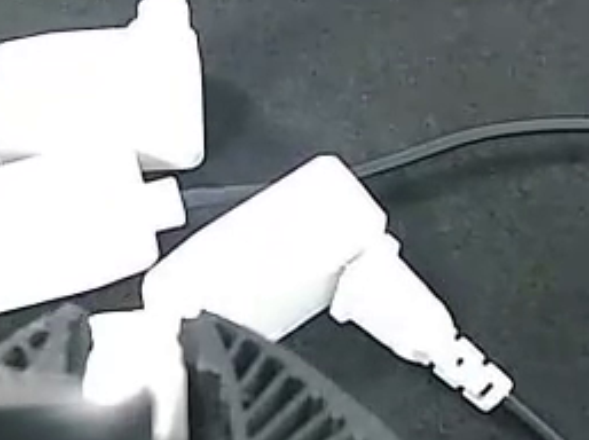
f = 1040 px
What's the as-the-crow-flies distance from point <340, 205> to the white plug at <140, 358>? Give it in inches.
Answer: Close to 3.5 in.
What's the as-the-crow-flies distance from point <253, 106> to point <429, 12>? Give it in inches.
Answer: Close to 2.0 in.
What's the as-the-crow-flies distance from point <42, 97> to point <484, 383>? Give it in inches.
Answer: Close to 4.4 in.
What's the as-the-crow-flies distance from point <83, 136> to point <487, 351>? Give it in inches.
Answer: Close to 3.8 in.
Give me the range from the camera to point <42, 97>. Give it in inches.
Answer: 8.9 in, roughly.
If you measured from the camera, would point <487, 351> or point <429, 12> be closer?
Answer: The closer one is point <487, 351>.
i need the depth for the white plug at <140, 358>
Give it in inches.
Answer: I'd estimate 4.8 in.
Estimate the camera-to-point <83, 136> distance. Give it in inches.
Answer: The depth is 8.8 in.
